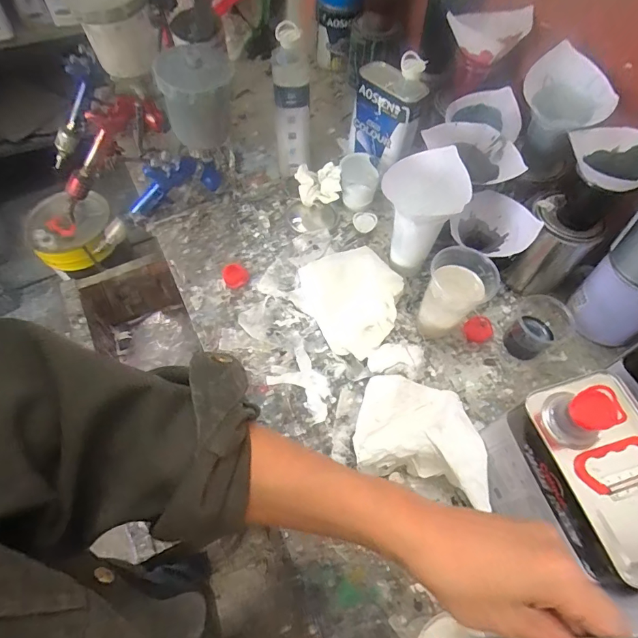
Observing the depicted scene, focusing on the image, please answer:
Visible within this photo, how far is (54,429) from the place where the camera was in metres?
0.24

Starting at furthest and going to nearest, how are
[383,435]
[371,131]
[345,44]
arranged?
1. [345,44]
2. [371,131]
3. [383,435]

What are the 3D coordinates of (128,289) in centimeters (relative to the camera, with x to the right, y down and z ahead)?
(-38.1, -5.9, 84.8)

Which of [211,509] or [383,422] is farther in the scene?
[383,422]

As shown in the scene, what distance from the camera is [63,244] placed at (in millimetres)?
1332

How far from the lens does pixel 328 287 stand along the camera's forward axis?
665 millimetres

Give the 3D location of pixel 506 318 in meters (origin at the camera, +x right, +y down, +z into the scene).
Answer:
(0.299, -0.001, 0.679)

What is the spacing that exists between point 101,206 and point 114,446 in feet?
4.52

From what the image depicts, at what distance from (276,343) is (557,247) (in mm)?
432

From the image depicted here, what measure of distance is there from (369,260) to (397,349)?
162 millimetres

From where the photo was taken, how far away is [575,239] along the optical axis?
59.7 cm

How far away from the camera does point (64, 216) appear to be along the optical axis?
146.0 cm

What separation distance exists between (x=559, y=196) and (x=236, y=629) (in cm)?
129.4

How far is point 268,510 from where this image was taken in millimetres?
262

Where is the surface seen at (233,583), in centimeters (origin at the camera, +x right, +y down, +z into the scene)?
(-24.6, 76.3, 122.2)

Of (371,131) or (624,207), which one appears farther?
(371,131)

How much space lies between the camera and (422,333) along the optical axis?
65.2cm

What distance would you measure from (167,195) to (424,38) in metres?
0.53

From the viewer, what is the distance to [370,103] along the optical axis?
2.307 ft

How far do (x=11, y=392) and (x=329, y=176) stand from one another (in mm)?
608

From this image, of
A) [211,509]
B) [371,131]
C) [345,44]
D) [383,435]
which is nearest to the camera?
[211,509]

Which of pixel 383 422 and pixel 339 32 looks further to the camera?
pixel 339 32

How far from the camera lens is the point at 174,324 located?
735 mm
